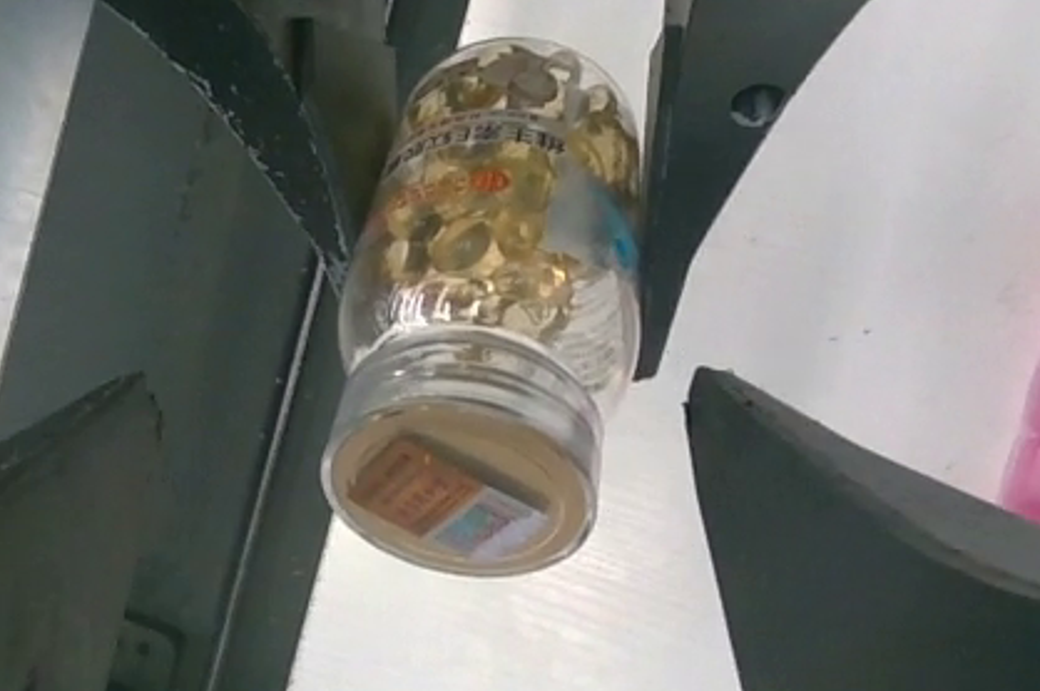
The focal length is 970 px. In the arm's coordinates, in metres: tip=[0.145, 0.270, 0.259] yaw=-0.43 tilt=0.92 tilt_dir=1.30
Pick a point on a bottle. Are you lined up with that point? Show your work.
Bottle: pixel (491, 284)
Spot straight below the gripper: (421, 398)
Error right in the picture: about 0.010 m
Error up in the picture: about 0.018 m
Picture right, in the arm's axes = (cos(yaw), sin(yaw)) = (cos(-0.43), sin(-0.43)) = (0.909, -0.417)
Picture up, in the arm's axes = (-sin(yaw), cos(yaw)) = (0.417, 0.909)
Move = error right * picture right + error up * picture up = 0.010 * (0.909, -0.417) + 0.018 * (0.417, 0.909) = (0.017, 0.012) m
Target = tip + move = (0.145, 0.270) + (0.017, 0.012) = (0.162, 0.282) m
Length of the move = sqrt(0.017^2 + 0.012^2) = 0.021 m
Lined up (within 0.02 m)? 0.021 >= 0.02, so no
